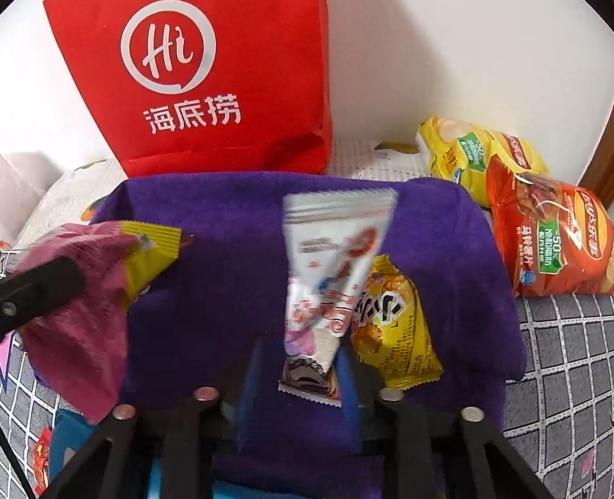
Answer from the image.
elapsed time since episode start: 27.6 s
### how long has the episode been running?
It's been running for 27.6 s.

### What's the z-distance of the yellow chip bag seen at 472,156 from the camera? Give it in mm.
It's roughly 206 mm from the lens.

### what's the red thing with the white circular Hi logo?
a red bag

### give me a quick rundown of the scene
A black gripper is over a purple fabric-like container with snack packets in and around it. A red bag with a white logo stands behind it against a pale wall. The surface on the right has a grey and white brick-like pattern.

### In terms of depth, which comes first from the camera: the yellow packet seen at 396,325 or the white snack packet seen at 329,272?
The white snack packet, I think.

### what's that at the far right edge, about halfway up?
It's an orange-red snack packet with a green label.

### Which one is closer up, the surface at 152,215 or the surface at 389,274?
the surface at 389,274

